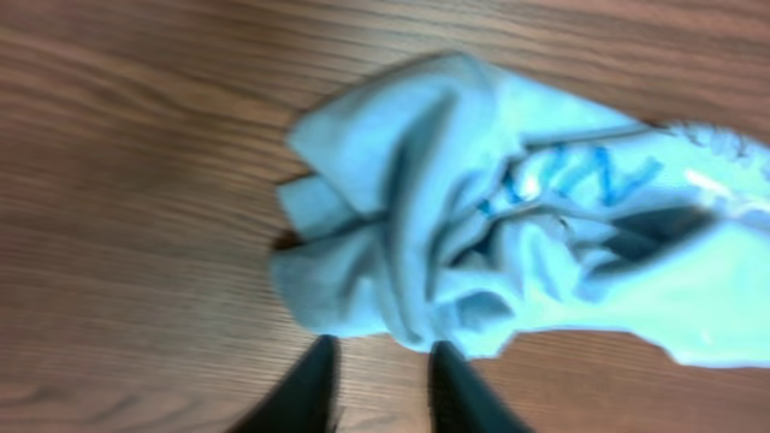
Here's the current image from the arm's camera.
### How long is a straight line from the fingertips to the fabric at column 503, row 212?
approx. 9.3 centimetres

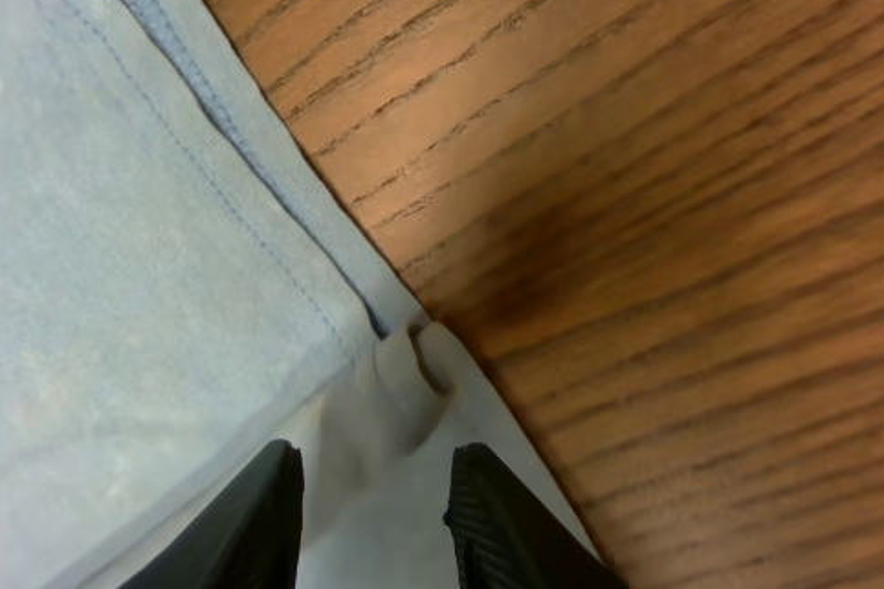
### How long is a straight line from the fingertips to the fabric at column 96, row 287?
approx. 8.7 centimetres

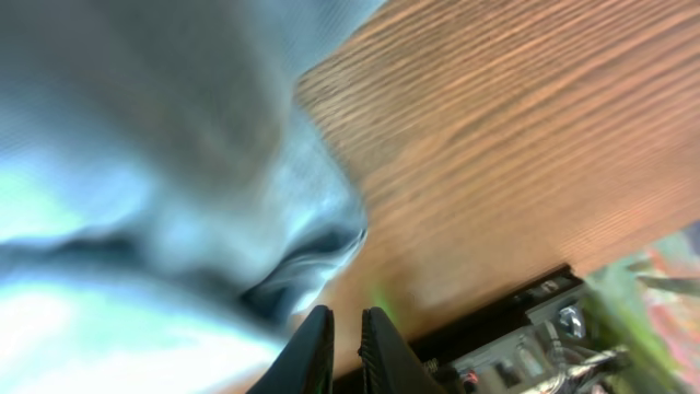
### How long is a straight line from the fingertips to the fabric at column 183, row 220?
approx. 6.3 centimetres

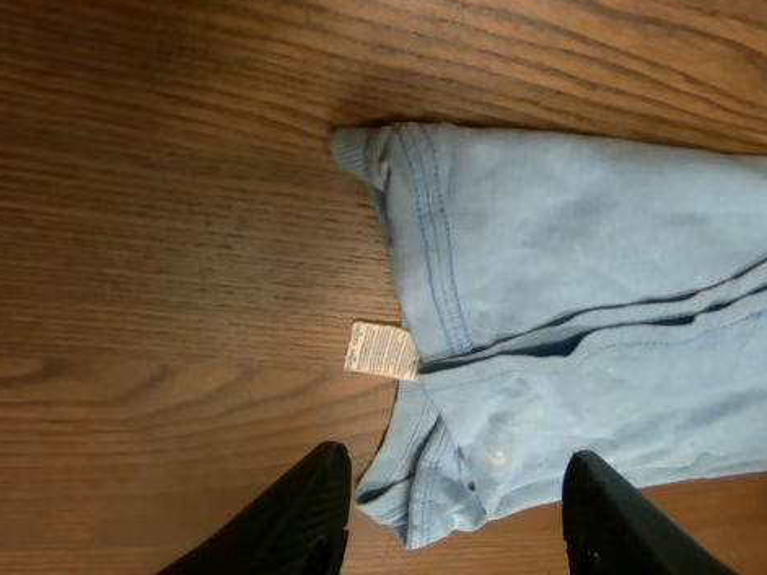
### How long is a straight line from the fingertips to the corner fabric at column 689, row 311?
approx. 16.0 centimetres

